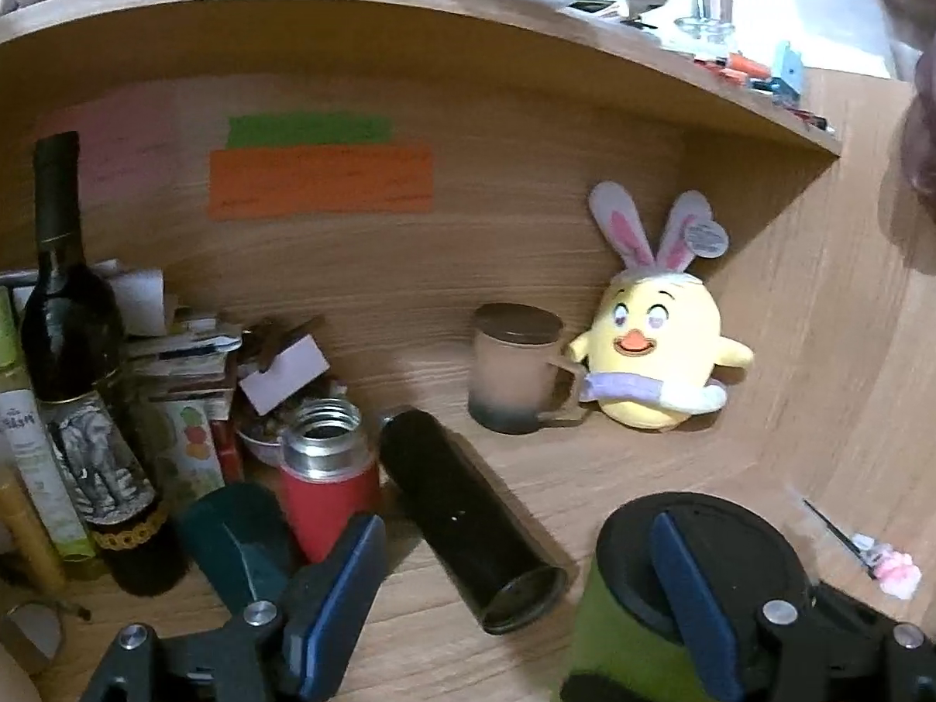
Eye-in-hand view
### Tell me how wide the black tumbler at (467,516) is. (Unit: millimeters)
58 millimeters.

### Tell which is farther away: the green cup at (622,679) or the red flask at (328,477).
The red flask.

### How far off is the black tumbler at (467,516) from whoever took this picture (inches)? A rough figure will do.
12 inches.

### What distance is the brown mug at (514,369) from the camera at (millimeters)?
454 millimeters.

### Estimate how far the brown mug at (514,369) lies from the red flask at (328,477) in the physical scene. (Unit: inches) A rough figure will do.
10 inches.

